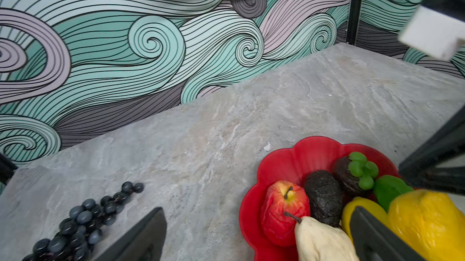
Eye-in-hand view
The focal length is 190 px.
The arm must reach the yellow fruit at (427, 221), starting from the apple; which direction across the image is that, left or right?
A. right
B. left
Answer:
A
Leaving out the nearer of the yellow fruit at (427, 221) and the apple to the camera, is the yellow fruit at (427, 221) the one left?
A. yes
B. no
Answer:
B
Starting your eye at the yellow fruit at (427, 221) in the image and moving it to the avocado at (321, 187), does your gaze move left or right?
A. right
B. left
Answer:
B
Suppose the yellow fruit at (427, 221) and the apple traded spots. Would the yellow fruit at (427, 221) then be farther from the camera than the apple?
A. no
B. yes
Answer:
B
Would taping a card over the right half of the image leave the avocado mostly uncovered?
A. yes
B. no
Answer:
B
